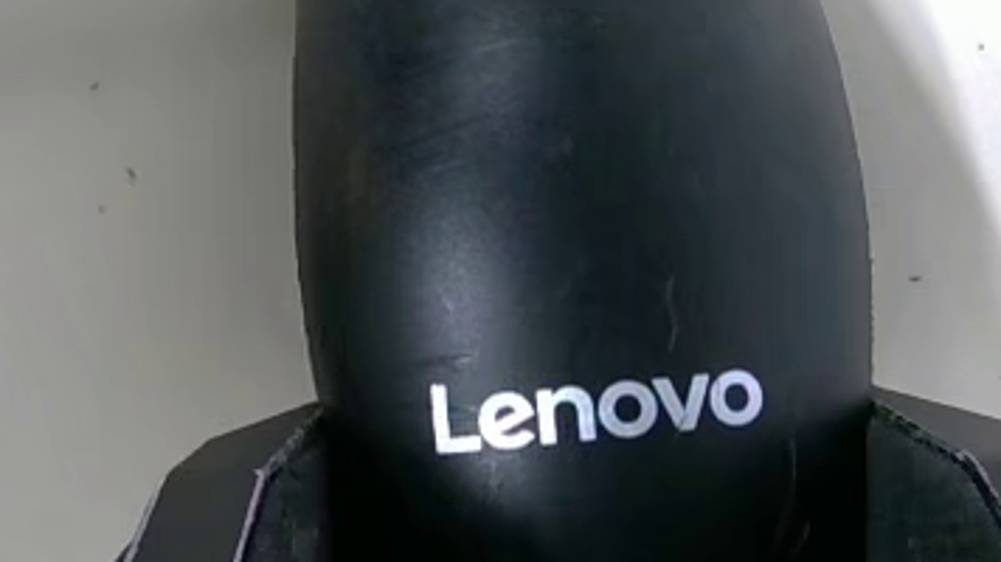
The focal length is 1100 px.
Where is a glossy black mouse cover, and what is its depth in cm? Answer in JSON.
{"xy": [577, 181], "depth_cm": 8.8}
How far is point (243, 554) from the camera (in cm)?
6.7
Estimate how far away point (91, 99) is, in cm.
14.2
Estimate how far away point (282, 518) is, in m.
0.077
